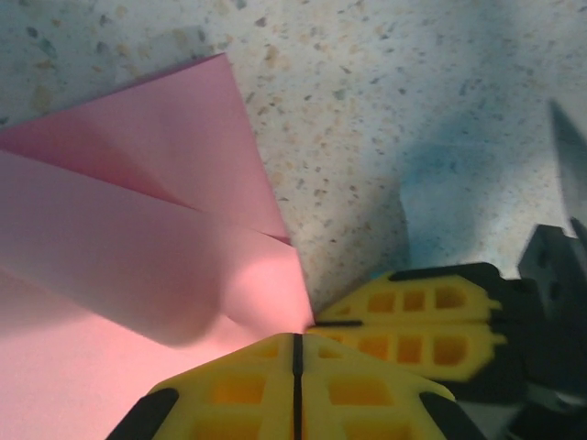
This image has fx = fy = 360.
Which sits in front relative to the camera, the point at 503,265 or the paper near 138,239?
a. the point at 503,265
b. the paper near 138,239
b.
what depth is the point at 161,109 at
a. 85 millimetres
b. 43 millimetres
a.
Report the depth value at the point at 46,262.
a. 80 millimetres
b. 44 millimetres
a.
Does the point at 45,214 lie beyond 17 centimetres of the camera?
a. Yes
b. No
b.
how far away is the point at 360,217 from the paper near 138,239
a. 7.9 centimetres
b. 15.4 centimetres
a.
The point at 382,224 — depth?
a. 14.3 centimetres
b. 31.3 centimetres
a.
